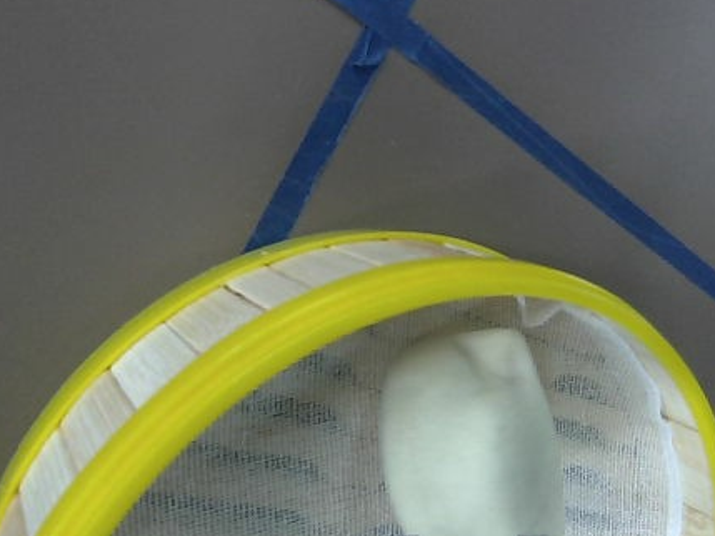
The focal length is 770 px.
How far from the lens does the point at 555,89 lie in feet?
0.846

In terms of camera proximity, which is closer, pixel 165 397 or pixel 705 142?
pixel 165 397

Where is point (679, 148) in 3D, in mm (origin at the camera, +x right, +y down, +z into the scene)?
(122, -45, 287)

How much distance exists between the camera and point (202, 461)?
19.0cm

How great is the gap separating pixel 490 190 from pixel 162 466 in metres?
0.146

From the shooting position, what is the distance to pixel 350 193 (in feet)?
0.756

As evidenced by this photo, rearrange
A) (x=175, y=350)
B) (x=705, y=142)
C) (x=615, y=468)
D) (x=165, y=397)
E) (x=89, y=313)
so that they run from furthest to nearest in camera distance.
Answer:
(x=705, y=142), (x=615, y=468), (x=89, y=313), (x=175, y=350), (x=165, y=397)

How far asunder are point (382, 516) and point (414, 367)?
0.048 m

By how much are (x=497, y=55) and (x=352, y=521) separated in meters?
0.150

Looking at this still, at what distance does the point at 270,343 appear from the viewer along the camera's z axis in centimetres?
15.8

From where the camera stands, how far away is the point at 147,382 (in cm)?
16.9

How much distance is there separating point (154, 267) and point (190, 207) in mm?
19

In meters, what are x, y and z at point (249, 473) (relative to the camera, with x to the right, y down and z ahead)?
(-0.027, 0.052, 0.196)

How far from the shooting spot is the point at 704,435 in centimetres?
22.3

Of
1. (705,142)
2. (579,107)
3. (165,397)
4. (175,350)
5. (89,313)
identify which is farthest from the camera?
(705,142)

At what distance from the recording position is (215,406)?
152 mm

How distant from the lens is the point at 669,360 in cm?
21.4

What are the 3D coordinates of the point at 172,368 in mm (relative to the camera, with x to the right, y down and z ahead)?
(-39, 22, 166)

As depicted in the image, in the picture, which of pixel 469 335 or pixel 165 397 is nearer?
pixel 165 397

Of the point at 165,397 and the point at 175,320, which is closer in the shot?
the point at 165,397

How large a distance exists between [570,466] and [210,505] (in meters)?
0.107

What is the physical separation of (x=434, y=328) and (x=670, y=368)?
7.0cm

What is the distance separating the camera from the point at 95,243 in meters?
0.202
